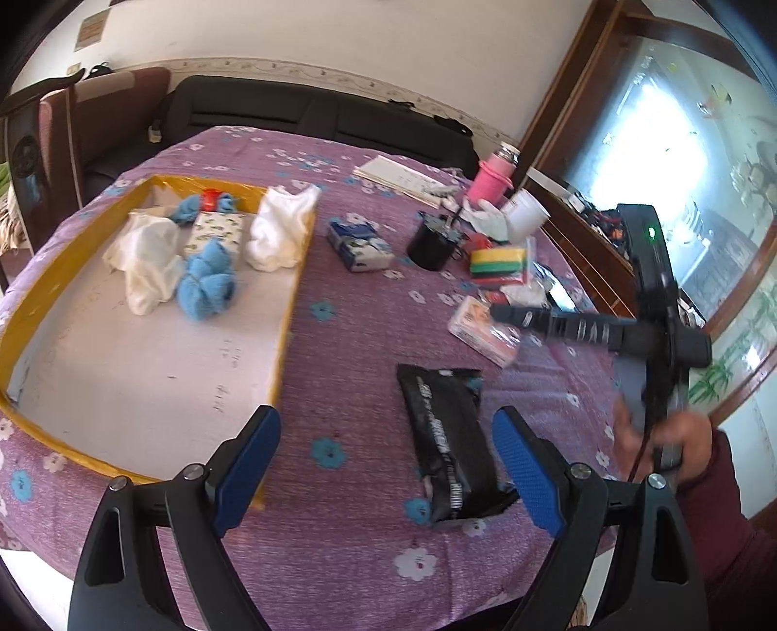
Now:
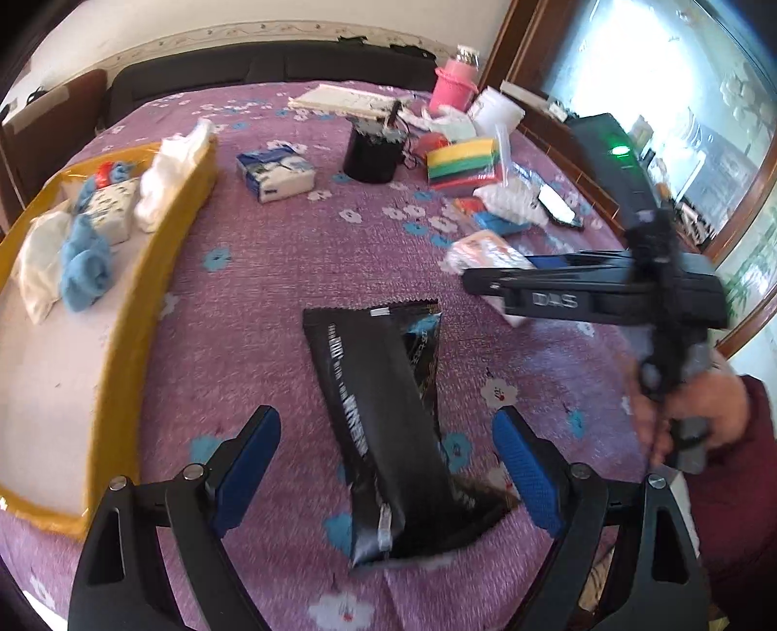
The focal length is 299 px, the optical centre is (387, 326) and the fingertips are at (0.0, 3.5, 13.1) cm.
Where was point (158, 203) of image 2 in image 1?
[275, 250]
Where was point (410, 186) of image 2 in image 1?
[456, 277]
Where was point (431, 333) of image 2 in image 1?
[479, 390]
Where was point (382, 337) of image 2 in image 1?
[453, 388]
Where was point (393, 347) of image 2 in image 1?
[462, 394]
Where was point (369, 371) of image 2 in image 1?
[448, 407]
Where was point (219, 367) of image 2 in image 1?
[333, 392]
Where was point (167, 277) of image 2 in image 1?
[291, 317]
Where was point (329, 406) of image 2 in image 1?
[414, 428]
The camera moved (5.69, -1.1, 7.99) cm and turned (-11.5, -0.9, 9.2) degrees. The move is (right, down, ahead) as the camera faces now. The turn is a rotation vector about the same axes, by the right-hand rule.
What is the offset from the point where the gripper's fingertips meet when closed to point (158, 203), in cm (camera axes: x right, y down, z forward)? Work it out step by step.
Match in image 1: (275, 250)
Lens distortion: too large to triangulate
Depth ≈ 16.1 cm
Right of the camera ≈ -17.2 cm
Down from the camera ≈ -9.3 cm
Offset = (right, down, depth) - fingertips = (-17.2, -9.3, 16.1) - (0.0, 3.5, 13.1) = (-17.2, -12.8, 3.0) cm
Between the fingers? no
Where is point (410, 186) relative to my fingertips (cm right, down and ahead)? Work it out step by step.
Match in image 1: (456, 277)
Lens distortion: small
With the camera's turn undone = (456, 277) rotated by (11.5, 0.9, -9.2) degrees = (451, 201)
Parallax in x = 451 - 410 = 41 px
Pixels from centre = 451 - 387 = 64 px
Depth = (focal length × move right - pixels from centre × move ahead) / parallax = (299 × 5.69 - 64 × 7.99) / 41 = (1701.31 - 511.36) / 41 = 1189.95 / 41 = 29.0 cm
Right of the camera ≈ 2.4 cm
Down from the camera ≈ -14.7 cm
Offset = (right, down, depth) - fingertips = (2.4, -14.7, 29.0) - (0.0, 3.5, 13.1) = (2.4, -18.2, 15.9) cm
Between the fingers? no
